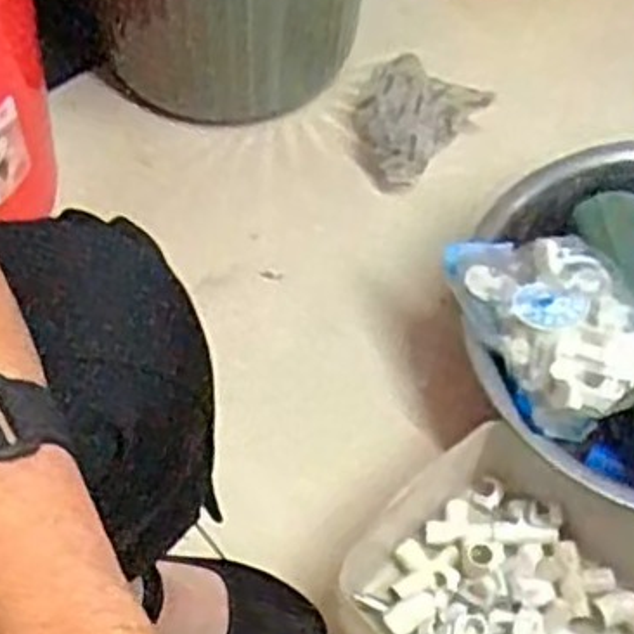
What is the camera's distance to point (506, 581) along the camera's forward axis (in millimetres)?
767

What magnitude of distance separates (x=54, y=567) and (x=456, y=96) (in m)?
0.837

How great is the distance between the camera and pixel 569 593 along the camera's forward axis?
770 millimetres

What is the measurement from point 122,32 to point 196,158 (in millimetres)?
133

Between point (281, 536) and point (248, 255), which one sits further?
point (248, 255)

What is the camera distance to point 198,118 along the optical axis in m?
1.063

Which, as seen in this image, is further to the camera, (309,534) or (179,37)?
(179,37)

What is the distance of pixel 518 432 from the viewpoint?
0.762m

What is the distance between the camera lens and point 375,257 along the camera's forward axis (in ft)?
3.220

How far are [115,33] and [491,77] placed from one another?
0.426 meters

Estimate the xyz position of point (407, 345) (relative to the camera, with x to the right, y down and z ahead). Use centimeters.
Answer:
(8.0, 2.8, 94.4)

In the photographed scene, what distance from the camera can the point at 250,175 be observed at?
1.034m

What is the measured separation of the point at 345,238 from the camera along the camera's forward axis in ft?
3.247

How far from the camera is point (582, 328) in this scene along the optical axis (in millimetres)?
780

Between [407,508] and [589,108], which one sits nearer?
[407,508]

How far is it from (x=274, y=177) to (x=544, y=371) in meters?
0.371

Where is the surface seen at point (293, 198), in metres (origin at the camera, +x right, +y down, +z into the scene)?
(-0.024, -0.110, 1.019)

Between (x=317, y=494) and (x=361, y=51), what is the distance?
58.8cm

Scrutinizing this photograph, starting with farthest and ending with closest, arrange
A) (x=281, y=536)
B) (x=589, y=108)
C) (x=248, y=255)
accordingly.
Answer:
(x=589, y=108), (x=248, y=255), (x=281, y=536)

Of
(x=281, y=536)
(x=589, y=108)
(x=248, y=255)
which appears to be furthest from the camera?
(x=589, y=108)

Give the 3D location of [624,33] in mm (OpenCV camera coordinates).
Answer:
(337, -306, 1252)

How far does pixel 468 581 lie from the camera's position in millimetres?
766

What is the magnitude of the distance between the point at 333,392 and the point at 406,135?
25.1 centimetres
